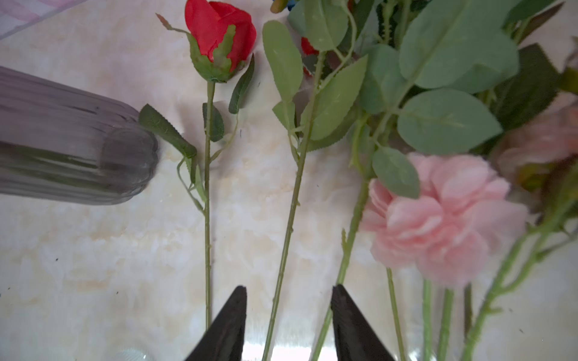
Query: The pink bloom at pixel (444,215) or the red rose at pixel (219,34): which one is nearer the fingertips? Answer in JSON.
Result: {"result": "pink bloom"}
